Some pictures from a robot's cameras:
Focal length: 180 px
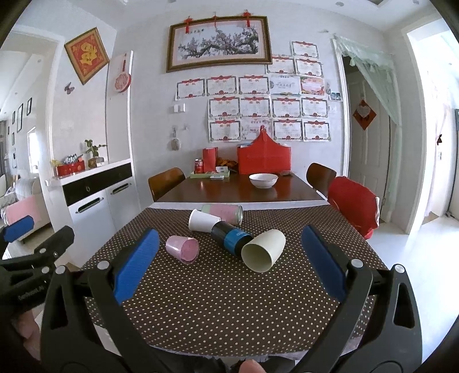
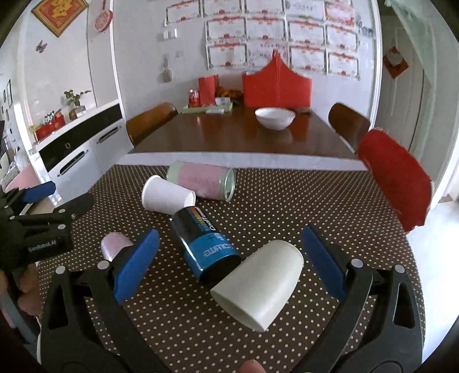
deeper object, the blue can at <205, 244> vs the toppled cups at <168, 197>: The toppled cups
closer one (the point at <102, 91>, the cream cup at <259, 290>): The cream cup at <259, 290>
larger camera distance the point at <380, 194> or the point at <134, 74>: The point at <134, 74>
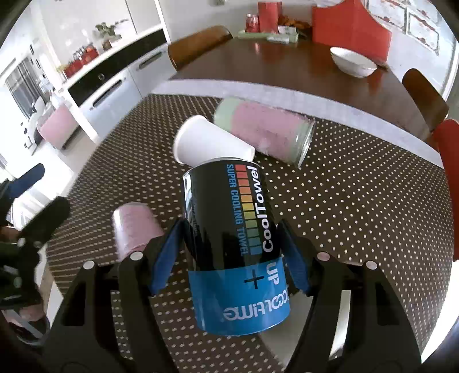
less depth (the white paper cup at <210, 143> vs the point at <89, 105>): The white paper cup at <210, 143>
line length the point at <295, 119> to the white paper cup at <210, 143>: 11 cm
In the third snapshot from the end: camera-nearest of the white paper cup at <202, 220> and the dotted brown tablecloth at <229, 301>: The dotted brown tablecloth
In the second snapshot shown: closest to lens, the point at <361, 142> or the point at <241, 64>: The point at <361, 142>
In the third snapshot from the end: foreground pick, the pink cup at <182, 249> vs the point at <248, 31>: The pink cup at <182, 249>
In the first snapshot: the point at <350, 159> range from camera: 227 cm
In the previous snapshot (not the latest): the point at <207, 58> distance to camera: 102 cm
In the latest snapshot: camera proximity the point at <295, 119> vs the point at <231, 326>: The point at <231, 326>
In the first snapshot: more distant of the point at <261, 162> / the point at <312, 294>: The point at <261, 162>
